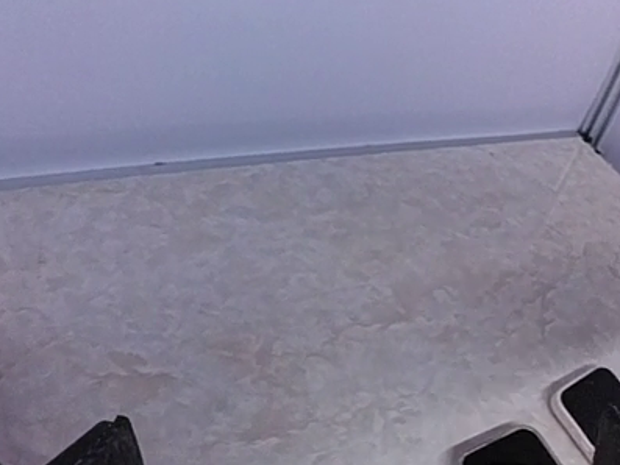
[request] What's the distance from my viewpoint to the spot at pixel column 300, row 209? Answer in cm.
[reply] Depth: 51.7 centimetres.
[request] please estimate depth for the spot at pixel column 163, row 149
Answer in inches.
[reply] Depth: 21.6 inches.
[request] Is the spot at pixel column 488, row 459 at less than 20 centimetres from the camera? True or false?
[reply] False
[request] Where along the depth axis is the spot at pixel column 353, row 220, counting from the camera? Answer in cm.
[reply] The camera is 52.1 centimetres from the spot at pixel column 353, row 220.
